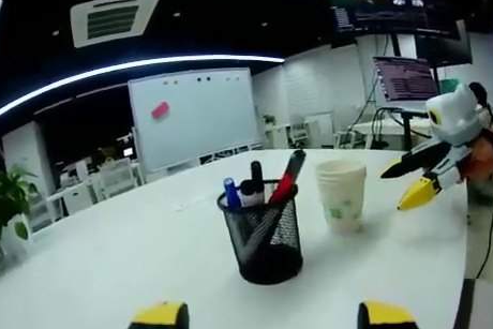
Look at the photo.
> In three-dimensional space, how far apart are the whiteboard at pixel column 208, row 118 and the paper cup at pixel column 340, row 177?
133.2 centimeters
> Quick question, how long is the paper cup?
11.0 centimeters
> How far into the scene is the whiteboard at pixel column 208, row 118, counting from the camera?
139.7 centimeters
